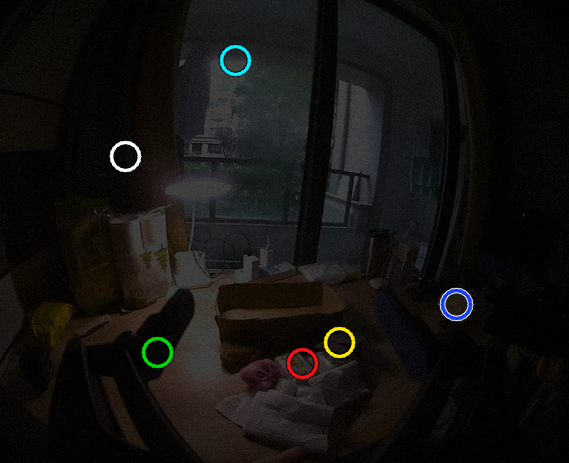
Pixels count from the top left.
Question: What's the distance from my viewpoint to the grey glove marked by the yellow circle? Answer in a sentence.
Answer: The grey glove marked by the yellow circle has a depth from the camera of 14.1 inches.

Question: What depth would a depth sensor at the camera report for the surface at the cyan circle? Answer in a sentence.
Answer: The z-distance from the camera to the surface at the cyan circle is 23.5 inches.

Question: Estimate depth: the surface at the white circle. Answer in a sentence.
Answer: The distance between the lens and the surface at the white circle is 17.3 inches.

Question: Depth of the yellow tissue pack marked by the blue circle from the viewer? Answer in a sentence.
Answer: The range from the camera to the yellow tissue pack marked by the blue circle is 17.5 inches.

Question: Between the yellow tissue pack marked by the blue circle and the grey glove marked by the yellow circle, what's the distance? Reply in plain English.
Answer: Straight-line distance, the yellow tissue pack marked by the blue circle to the grey glove marked by the yellow circle: 15.8 inches.

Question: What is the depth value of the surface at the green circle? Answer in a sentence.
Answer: The z-distance from the camera to the surface at the green circle is 2.6 inches.

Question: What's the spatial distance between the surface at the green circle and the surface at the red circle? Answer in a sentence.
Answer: The actual distance between the surface at the green circle and the surface at the red circle is close to 12.9 inches.

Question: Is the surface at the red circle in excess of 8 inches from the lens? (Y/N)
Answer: Y

